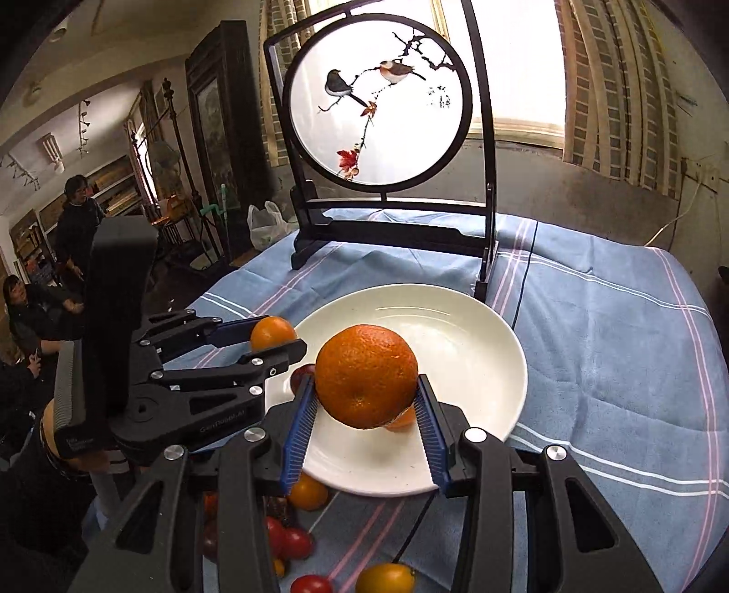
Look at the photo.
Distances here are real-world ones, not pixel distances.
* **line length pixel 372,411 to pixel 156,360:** 11.9 cm
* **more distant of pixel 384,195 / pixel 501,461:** pixel 384,195
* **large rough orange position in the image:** 367,374
